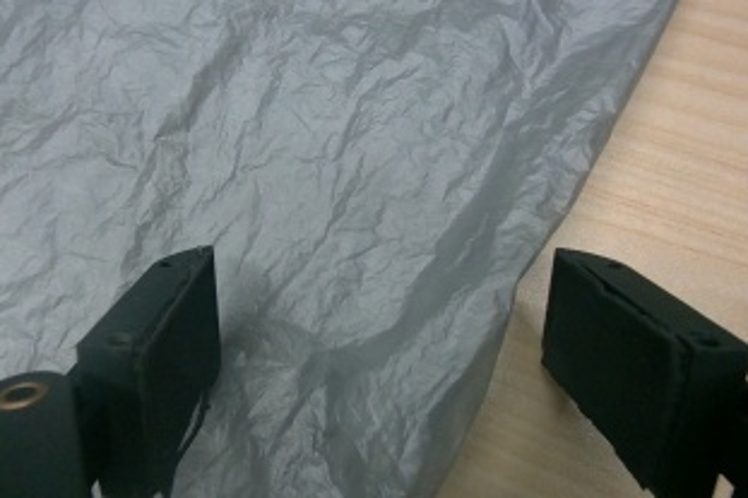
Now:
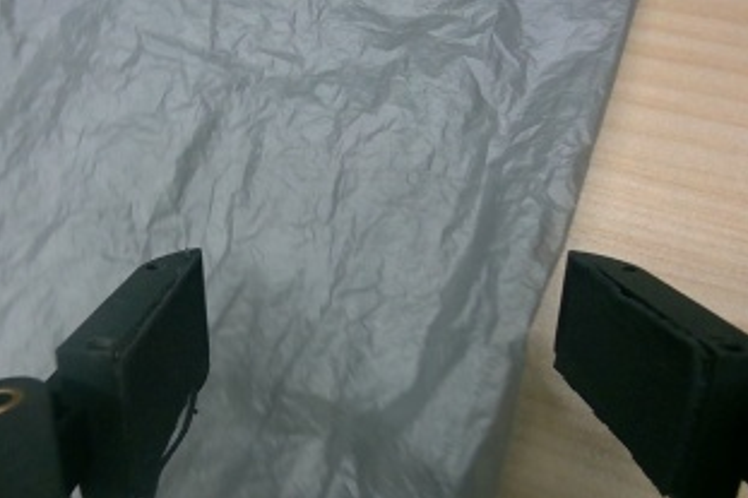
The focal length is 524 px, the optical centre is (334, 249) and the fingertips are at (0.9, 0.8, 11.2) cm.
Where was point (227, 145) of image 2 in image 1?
[246, 72]
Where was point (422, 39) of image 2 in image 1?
out of view
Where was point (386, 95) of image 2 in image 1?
[412, 43]
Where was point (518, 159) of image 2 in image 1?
[536, 123]
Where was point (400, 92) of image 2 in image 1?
[427, 42]
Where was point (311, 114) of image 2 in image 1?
[335, 53]
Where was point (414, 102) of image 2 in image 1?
[440, 53]
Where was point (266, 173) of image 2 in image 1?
[281, 106]
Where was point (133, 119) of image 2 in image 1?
[156, 28]
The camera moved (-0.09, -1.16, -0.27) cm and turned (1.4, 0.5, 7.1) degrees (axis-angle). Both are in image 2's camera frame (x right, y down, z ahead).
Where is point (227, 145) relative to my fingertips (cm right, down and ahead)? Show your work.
Match in image 1: (246, 72)
Lens distortion: small
With the camera's turn undone = (246, 72) rotated by (-1.4, -0.5, -7.1) degrees = (222, 98)
Shift in y = 98 - 145 = -47 px
Pixels from centre = 98 - 249 = -151 px
Depth = (focal length * move down - pixels from centre * move ahead) / shift = (524 * (-1.16) - (-151) * (-0.27)) / (-47) = (-607.84 - 40.77) / (-47) = -648.61 / (-47) = 13.8 cm
Right of the camera = (x - centre x) * depth / focal length = (227 - 334) * 13.8 / 524 = -2.8 cm
Down from the camera = (y - centre y) * depth / focal length = (145 - 249) * 13.8 / 524 = -2.7 cm
Offset = (right, down, depth) - fingertips = (-2.8, -2.7, 13.8) - (0.9, 0.8, 11.2) = (-3.7, -3.5, 2.6) cm
Between the fingers? no
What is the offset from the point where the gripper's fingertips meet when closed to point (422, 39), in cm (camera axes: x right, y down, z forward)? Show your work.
Match in image 1: out of view, so can't triangulate
Depth by eye: about 15.2 cm
Right of the camera = (x - centre x) * depth / focal length = (422 - 334) * 15.2 / 524 = 2.6 cm
Down from the camera = (y - centre y) * depth / focal length = (39 - 249) * 15.2 / 524 = -6.1 cm
Offset = (right, down, depth) - fingertips = (2.6, -6.1, 15.2) - (0.9, 0.8, 11.2) = (1.7, -6.9, 4.0) cm
Between the fingers? no
